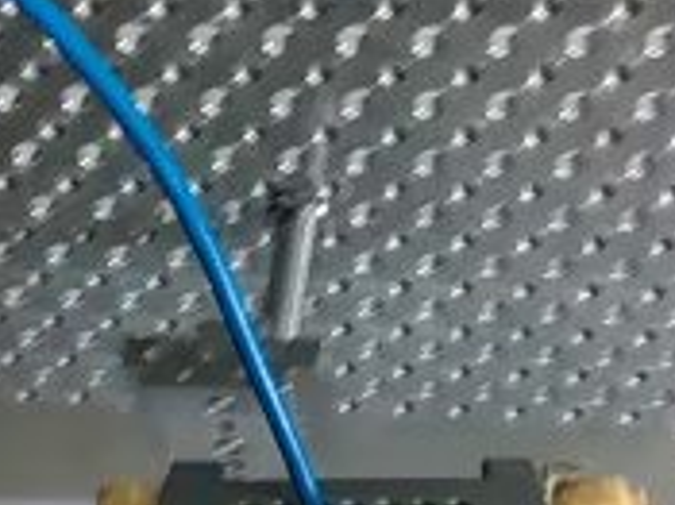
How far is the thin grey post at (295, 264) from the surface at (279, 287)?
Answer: 0.3 inches
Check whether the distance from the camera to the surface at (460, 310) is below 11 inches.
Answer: no
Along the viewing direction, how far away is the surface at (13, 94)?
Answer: 13.5 inches
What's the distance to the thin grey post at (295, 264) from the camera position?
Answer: 13.7 inches
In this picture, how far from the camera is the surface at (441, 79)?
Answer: 12.7 inches
